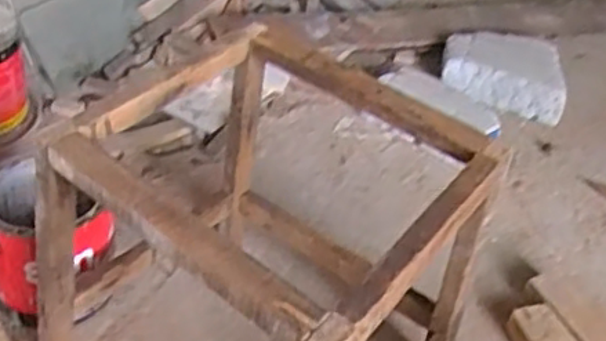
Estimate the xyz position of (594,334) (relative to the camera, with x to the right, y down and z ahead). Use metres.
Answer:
(0.343, 0.192, 0.955)

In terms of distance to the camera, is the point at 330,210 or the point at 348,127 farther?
the point at 348,127

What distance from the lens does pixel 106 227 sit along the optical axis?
90.0cm

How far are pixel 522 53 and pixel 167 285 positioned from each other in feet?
2.552

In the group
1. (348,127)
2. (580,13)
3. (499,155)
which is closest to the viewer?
(499,155)

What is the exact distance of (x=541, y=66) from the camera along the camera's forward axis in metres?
1.357

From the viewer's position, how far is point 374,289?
0.564 m

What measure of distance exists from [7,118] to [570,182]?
882 millimetres

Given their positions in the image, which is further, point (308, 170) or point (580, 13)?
point (580, 13)

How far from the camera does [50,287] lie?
75.0 cm

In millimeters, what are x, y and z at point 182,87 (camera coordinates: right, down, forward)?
(-121, -84, 761)

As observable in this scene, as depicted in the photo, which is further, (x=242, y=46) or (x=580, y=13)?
(x=580, y=13)

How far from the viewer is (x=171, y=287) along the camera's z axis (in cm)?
97.9

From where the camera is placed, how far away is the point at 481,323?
990mm

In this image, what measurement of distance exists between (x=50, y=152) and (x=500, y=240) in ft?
2.321

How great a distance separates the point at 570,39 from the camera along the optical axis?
1559 millimetres

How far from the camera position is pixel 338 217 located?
1.133 m

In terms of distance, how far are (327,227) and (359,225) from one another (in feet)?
0.169

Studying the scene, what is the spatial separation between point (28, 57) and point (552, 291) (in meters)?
0.857

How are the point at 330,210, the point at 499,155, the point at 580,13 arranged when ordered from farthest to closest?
the point at 580,13 > the point at 330,210 > the point at 499,155

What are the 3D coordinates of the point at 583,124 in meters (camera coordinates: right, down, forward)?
(0.476, -0.081, 1.346)

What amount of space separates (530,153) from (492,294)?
1.157 ft

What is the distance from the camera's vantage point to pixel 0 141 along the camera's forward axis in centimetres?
115.7
